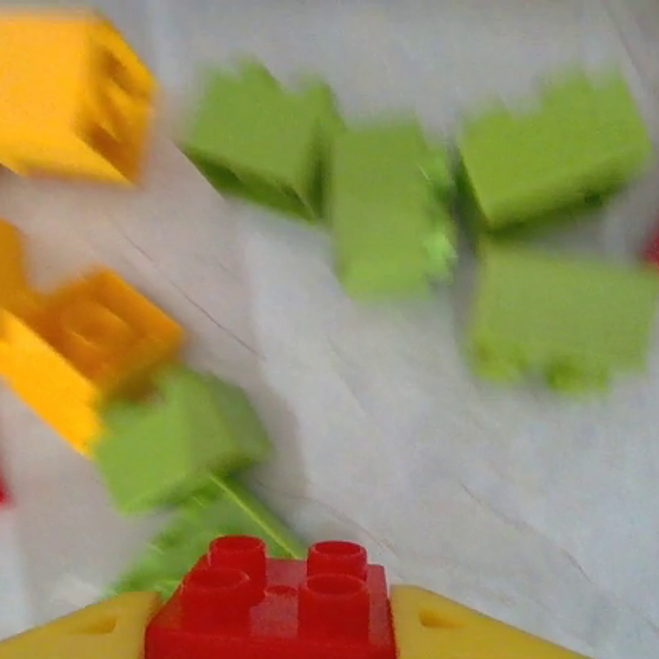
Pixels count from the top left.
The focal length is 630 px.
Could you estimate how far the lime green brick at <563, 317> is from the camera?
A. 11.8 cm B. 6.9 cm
A.
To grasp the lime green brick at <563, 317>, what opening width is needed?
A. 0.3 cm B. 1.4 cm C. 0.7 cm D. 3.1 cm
D.
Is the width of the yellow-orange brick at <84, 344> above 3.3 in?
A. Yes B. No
B.
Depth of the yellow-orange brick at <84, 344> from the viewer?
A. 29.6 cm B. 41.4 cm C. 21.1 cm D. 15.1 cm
D.
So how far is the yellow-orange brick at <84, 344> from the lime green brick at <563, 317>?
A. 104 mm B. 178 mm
A.
